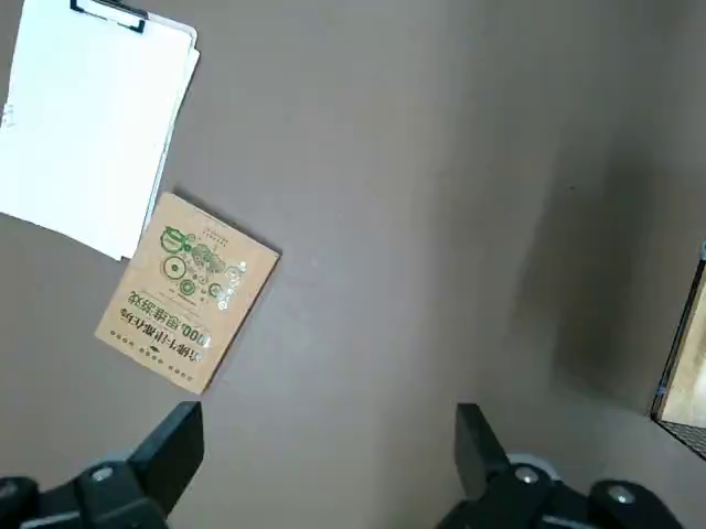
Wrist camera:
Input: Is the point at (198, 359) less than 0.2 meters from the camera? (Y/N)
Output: N
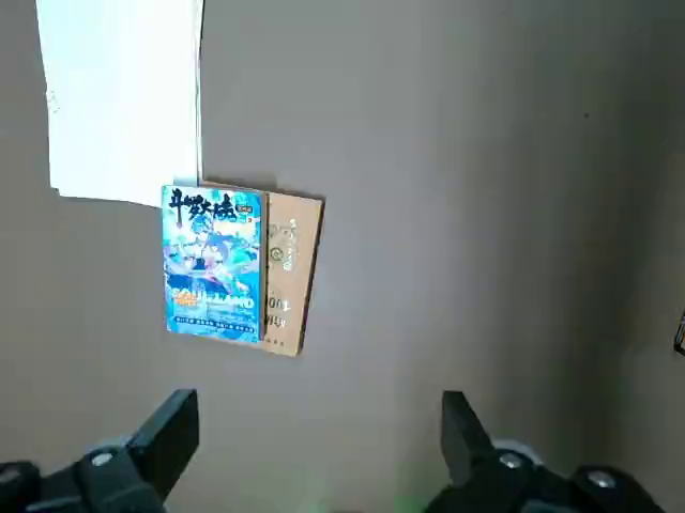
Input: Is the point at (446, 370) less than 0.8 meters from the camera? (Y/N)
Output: Y
